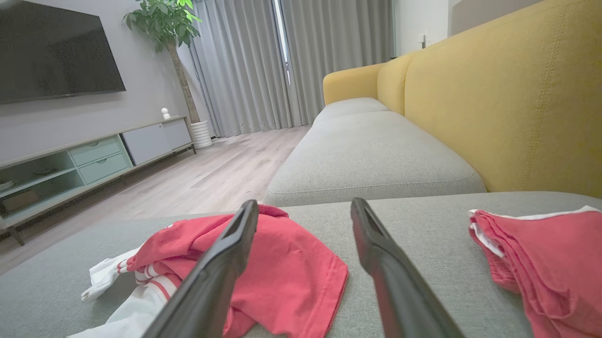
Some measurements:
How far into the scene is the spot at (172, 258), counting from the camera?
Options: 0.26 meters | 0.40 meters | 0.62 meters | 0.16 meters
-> 0.26 meters
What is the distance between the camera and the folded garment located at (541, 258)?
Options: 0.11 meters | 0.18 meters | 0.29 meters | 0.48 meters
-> 0.18 meters
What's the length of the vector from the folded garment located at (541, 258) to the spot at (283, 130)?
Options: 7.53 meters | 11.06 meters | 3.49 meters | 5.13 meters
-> 3.49 meters
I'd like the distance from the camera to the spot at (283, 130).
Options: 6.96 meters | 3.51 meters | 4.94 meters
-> 3.51 meters
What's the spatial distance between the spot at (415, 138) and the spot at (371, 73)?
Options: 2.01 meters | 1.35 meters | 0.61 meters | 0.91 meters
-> 2.01 meters
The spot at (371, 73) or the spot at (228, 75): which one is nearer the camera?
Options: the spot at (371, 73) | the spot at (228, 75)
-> the spot at (371, 73)
